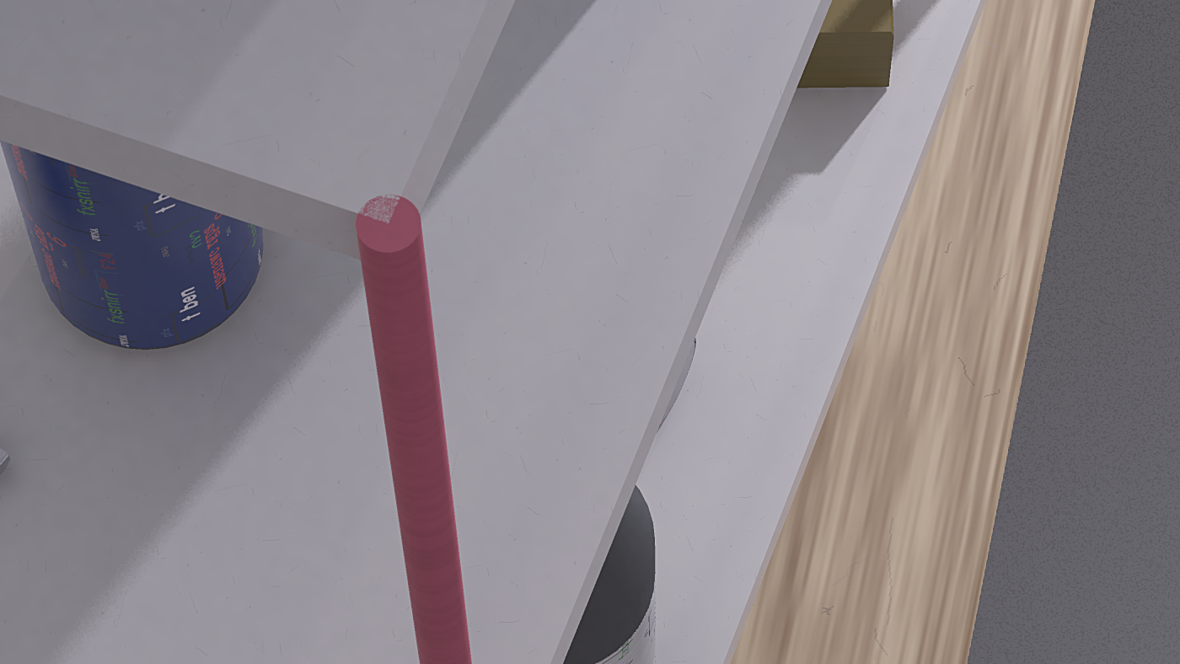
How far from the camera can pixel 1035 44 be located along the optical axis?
4.465ft

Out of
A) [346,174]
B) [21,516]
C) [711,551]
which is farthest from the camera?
[711,551]

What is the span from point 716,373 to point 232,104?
65.9 centimetres

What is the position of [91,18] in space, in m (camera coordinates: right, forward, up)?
(-0.079, 0.649, 0.050)

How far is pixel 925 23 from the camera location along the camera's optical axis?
134.6 centimetres

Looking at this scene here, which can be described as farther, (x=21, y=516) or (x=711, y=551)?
(x=711, y=551)

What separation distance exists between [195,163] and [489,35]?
5.4cm

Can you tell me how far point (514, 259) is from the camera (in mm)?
970

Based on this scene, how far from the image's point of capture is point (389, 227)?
0.63 m

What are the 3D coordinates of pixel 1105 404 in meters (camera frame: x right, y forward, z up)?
(0.287, 2.284, -0.040)

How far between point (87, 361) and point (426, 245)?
3.32 inches

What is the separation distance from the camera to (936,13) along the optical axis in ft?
4.42

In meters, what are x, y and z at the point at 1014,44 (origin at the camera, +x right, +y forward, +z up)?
(0.141, 1.361, 0.095)

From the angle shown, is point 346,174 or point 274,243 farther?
point 274,243

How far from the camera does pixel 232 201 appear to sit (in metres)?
0.65

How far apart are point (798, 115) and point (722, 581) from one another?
16.5 centimetres

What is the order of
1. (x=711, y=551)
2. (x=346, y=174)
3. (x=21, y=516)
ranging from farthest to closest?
1. (x=711, y=551)
2. (x=21, y=516)
3. (x=346, y=174)

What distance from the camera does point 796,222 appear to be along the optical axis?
1315 mm

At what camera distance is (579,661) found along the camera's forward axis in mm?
1120

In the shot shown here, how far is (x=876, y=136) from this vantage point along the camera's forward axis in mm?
1328

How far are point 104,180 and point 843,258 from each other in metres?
0.47

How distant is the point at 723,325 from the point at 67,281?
1.308ft
